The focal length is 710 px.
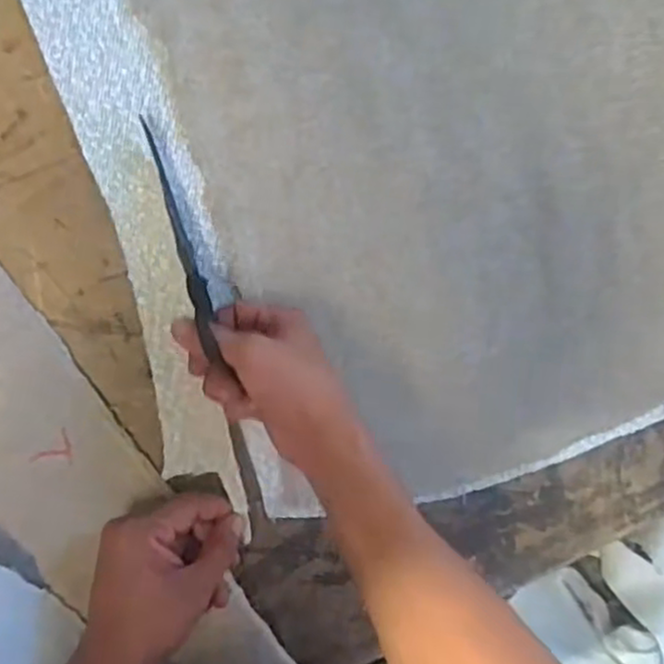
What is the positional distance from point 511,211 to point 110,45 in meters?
0.335

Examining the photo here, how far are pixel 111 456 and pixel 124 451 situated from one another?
1.0 centimetres

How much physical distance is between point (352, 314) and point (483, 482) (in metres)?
0.167

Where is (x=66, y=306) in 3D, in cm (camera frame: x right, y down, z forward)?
(-19.7, -2.1, 51.7)

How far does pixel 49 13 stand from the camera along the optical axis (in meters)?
0.505

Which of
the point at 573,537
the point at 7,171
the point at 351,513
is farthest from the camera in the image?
the point at 573,537

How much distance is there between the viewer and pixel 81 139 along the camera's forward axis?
0.505m

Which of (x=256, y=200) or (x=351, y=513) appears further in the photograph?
(x=256, y=200)

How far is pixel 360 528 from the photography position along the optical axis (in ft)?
1.347

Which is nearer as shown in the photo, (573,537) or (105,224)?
(105,224)

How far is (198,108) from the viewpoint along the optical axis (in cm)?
51.6

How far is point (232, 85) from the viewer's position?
52.2 cm

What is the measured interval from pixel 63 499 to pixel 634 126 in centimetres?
53.4

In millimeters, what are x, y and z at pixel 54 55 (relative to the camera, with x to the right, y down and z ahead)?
(-207, -207, 506)

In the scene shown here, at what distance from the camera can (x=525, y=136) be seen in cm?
56.0

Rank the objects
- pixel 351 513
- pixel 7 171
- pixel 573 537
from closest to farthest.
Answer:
pixel 351 513, pixel 7 171, pixel 573 537

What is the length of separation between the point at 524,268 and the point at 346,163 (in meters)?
0.164

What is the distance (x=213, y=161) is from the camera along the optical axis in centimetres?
51.7

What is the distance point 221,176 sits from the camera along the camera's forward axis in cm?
51.9

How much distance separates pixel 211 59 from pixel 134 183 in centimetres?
11.2

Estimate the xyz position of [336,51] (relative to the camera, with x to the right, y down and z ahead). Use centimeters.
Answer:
(0.3, -22.1, 53.6)

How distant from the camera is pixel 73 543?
0.527 meters

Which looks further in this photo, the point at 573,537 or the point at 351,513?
the point at 573,537
